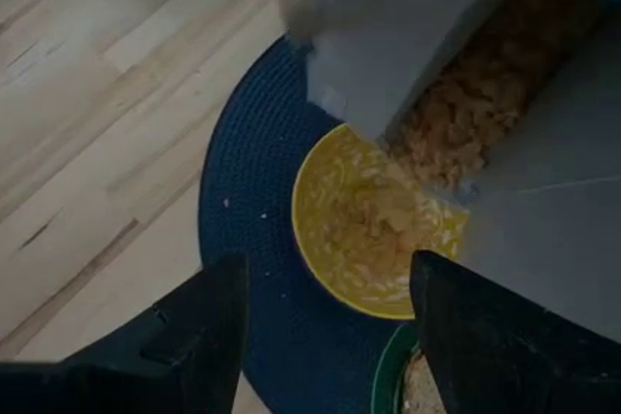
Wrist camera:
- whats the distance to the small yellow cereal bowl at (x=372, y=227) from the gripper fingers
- 0.199 metres
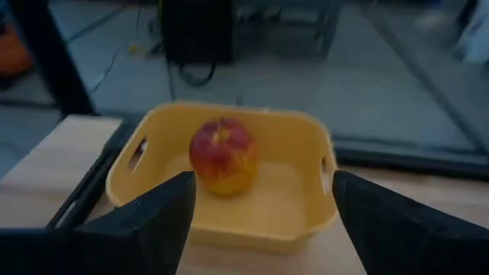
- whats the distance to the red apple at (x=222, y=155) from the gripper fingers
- 0.138 metres
